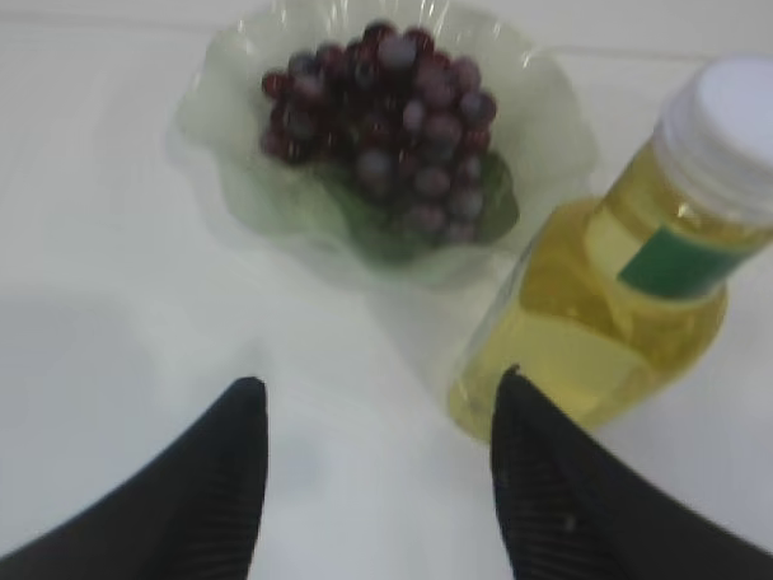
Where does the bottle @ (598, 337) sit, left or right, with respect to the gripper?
right
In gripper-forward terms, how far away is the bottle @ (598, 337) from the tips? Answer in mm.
67
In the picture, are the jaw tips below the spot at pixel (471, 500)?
no
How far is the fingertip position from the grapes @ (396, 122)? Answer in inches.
8.6
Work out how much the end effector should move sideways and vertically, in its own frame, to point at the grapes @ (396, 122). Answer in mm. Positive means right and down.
[10, -21]
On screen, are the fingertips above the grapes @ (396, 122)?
no
